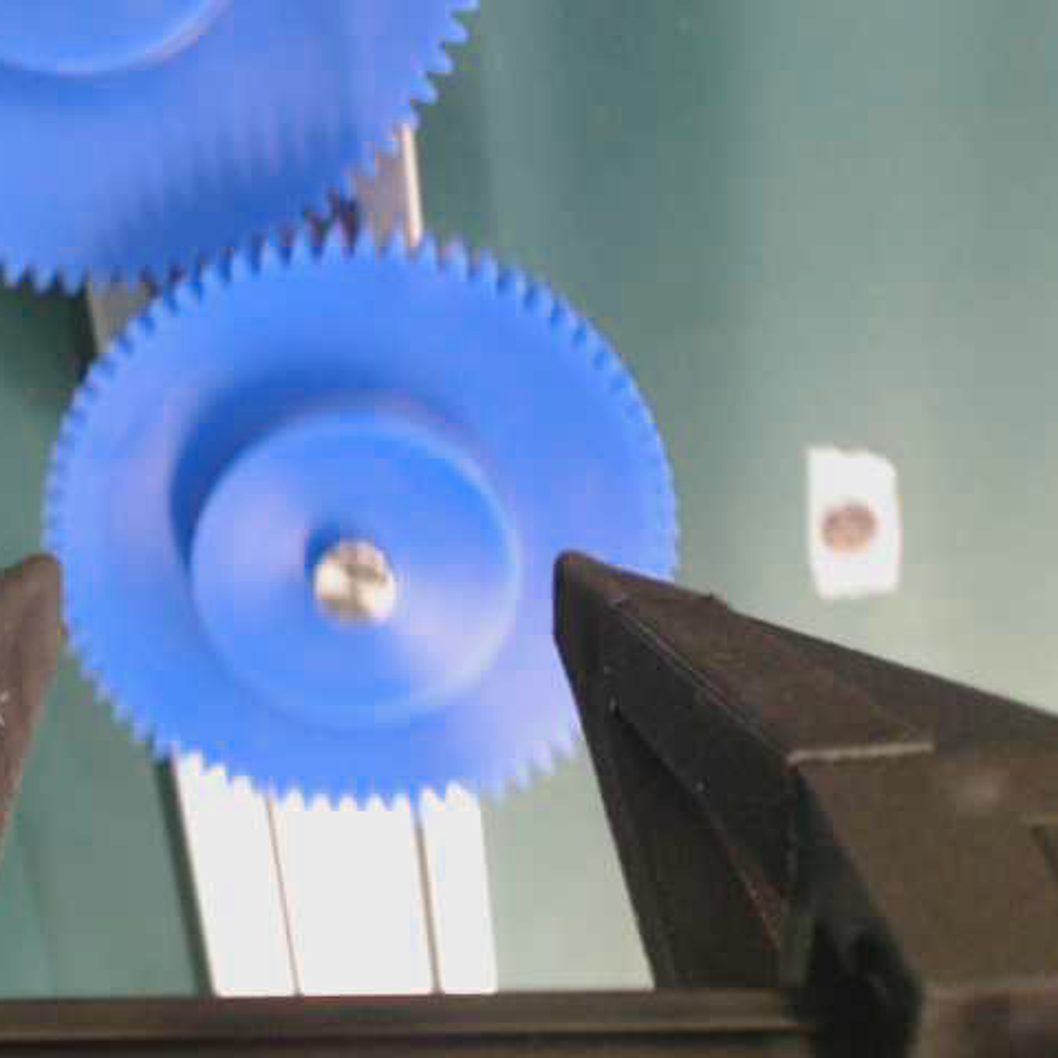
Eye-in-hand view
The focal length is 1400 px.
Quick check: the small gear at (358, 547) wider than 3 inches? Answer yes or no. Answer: Yes.
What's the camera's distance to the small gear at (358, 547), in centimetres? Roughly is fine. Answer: 22
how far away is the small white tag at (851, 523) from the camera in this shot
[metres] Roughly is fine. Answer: 0.30
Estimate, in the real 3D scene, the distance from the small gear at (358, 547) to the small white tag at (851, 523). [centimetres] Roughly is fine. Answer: 13
